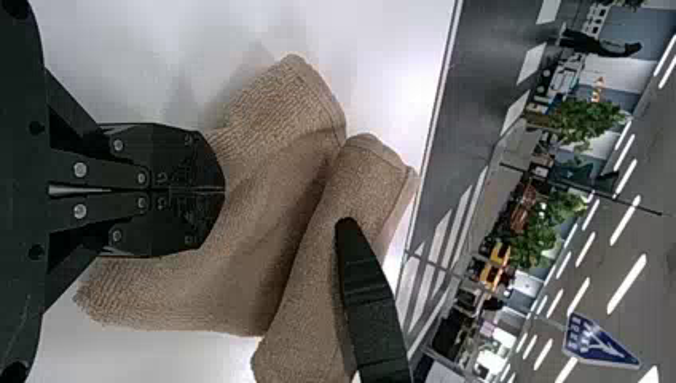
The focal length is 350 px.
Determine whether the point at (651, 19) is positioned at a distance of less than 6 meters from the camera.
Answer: no
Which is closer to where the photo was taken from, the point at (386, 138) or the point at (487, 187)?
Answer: the point at (386, 138)
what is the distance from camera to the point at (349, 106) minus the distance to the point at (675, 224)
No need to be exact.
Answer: about -4.5 meters
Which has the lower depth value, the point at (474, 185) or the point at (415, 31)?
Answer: the point at (415, 31)
